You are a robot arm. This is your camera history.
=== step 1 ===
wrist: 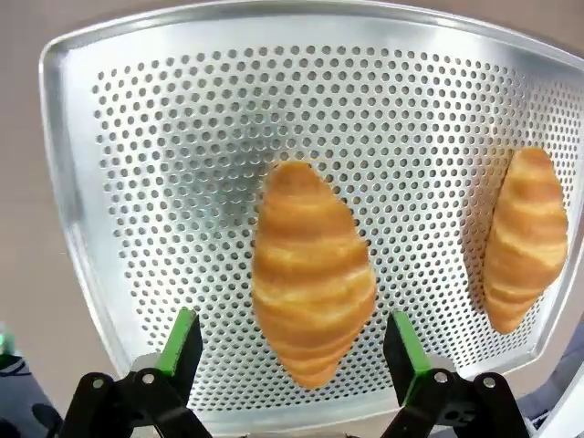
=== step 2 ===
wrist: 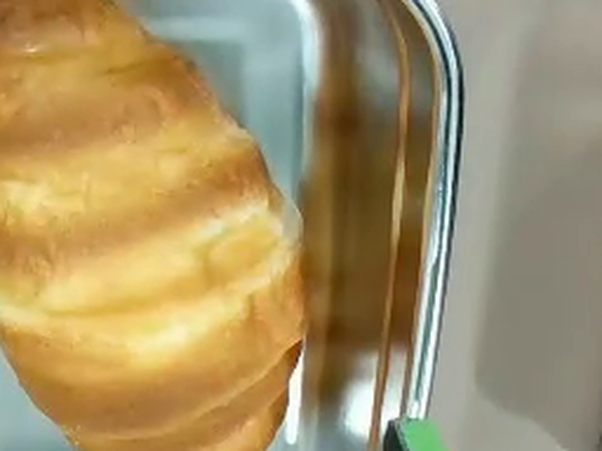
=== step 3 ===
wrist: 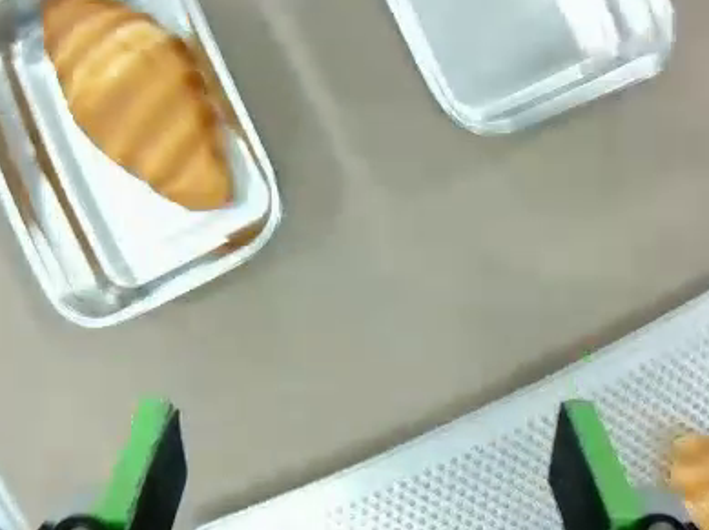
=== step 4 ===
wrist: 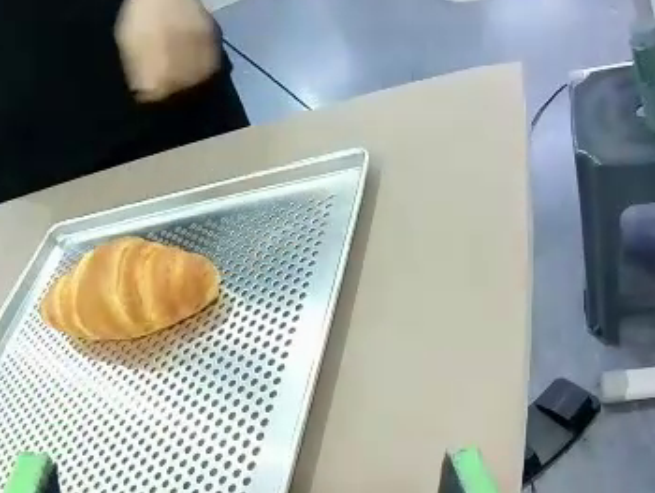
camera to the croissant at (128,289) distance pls About 394 mm from the camera.
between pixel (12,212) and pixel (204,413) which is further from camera Pixel (12,212) is the farther one.
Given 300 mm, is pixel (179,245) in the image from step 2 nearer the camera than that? Yes.
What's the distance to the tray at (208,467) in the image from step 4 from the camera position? About 323 mm from the camera.
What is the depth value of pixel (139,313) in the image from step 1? It's about 199 mm away.
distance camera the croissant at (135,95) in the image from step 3 The depth is 297 mm.
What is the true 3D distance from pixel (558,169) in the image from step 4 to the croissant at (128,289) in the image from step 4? They're about 1405 mm apart.
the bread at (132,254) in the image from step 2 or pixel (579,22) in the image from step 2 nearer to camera The bread at (132,254) in the image from step 2 is closer to the camera.
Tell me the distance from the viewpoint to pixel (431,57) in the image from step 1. Somewhere near 160 mm.
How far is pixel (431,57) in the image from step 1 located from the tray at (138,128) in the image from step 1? ~167 mm
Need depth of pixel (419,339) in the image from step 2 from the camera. Depth: 162 mm.
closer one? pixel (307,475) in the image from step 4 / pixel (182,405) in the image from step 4 Pixel (307,475) in the image from step 4 is closer to the camera.
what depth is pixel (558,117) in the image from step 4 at Estimated at 1732 mm.
